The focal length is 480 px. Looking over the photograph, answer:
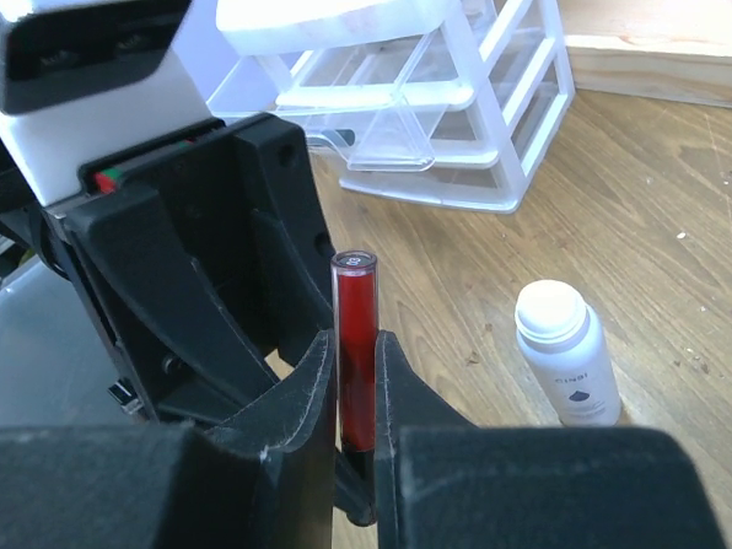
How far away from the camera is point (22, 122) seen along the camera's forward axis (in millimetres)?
132

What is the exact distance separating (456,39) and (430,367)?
0.255 m

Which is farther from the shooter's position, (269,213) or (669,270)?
(669,270)

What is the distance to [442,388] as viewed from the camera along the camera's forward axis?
39.6 centimetres

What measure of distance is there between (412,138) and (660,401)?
244 millimetres

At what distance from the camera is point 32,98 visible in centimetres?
12.7

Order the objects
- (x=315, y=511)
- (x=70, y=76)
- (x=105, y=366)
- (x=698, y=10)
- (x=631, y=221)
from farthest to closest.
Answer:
1. (x=105, y=366)
2. (x=698, y=10)
3. (x=631, y=221)
4. (x=70, y=76)
5. (x=315, y=511)

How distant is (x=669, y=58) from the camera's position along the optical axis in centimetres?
40.2

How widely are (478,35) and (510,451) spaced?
40.9cm

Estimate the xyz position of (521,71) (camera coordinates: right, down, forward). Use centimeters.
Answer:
(13.7, -17.9, 42.2)

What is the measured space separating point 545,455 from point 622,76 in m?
0.517

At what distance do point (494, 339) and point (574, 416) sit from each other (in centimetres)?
10.5

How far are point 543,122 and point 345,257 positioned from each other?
0.407m

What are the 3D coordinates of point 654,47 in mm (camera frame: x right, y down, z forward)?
(249, -197, 408)

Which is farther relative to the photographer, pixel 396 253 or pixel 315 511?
pixel 396 253

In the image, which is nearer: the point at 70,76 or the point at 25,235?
the point at 70,76

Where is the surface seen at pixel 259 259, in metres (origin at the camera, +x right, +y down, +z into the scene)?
(-0.040, -0.006, 0.182)

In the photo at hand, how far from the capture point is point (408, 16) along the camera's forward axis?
0.313 m

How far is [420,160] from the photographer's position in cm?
34.4

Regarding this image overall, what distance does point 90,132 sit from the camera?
14.1 centimetres

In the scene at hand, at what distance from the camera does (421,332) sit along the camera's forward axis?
0.435 m

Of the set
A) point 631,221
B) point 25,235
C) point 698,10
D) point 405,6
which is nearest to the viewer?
point 25,235

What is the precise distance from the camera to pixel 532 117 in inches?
18.06
